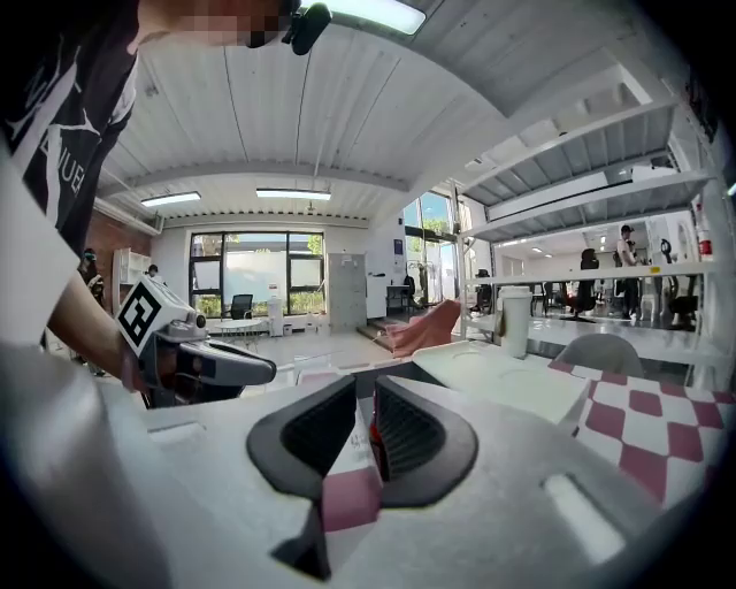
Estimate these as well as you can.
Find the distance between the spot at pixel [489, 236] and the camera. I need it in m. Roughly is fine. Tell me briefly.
The spot at pixel [489, 236] sits 1.4 metres from the camera.
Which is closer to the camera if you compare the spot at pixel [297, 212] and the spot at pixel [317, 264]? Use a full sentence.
Between the spot at pixel [297, 212] and the spot at pixel [317, 264], the one more in the foreground is the spot at pixel [297, 212].
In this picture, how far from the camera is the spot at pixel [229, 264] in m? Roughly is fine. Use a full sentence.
The camera's distance to the spot at pixel [229, 264] comes out to 3.7 metres.
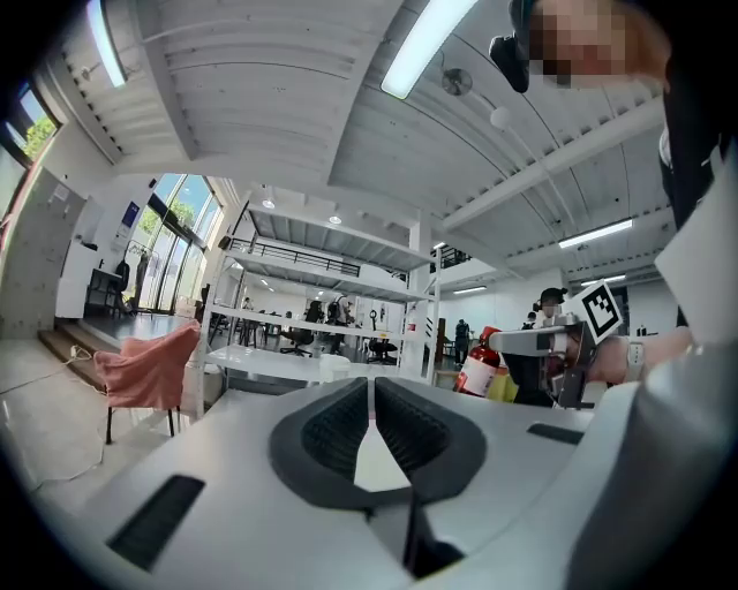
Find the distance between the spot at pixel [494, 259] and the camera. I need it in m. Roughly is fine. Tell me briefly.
The spot at pixel [494, 259] sits 3.2 metres from the camera.
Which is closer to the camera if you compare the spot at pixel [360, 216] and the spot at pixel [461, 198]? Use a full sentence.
Between the spot at pixel [360, 216] and the spot at pixel [461, 198], the one more in the foreground is the spot at pixel [461, 198].
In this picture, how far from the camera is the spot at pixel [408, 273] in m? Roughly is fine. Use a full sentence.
The camera's distance to the spot at pixel [408, 273] comes out to 2.4 metres.
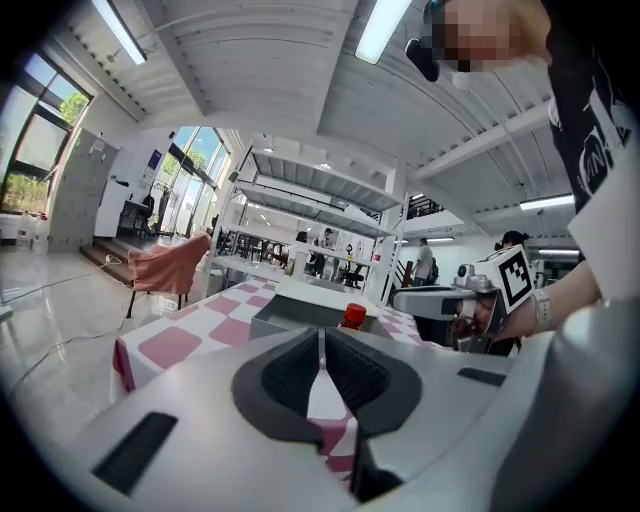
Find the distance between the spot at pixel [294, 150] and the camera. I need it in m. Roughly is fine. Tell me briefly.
The spot at pixel [294, 150] sits 6.8 metres from the camera.
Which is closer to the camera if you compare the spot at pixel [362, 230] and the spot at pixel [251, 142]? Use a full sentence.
Between the spot at pixel [362, 230] and the spot at pixel [251, 142], the one more in the foreground is the spot at pixel [251, 142].
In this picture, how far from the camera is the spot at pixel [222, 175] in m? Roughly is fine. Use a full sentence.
The camera's distance to the spot at pixel [222, 175] comes out to 5.8 metres.
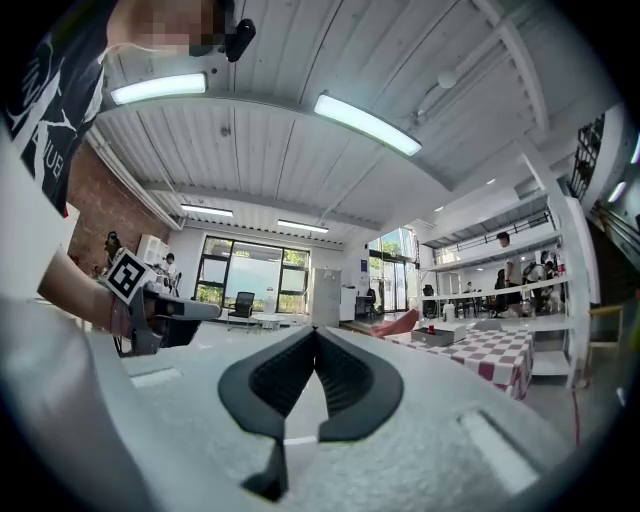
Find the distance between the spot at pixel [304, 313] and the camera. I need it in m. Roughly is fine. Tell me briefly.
The spot at pixel [304, 313] sits 4.5 metres from the camera.
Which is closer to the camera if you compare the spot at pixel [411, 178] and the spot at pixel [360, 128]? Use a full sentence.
Between the spot at pixel [411, 178] and the spot at pixel [360, 128], the one more in the foreground is the spot at pixel [360, 128].
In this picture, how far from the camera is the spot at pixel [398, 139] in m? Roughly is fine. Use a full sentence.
The camera's distance to the spot at pixel [398, 139] comes out to 1.2 metres.
